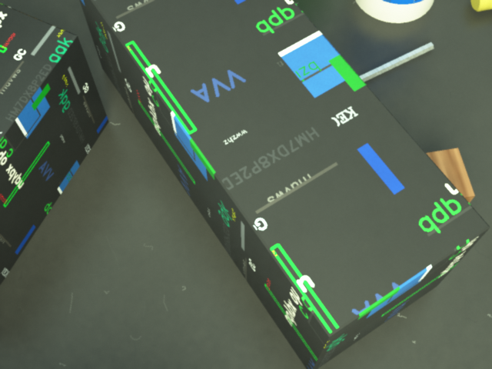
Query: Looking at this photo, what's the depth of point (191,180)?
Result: 29.1 cm
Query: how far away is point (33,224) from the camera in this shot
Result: 30.7 cm
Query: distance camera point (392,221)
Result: 23.5 cm
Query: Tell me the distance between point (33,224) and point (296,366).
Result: 13.5 cm
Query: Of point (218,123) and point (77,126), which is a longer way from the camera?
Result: Point (77,126)
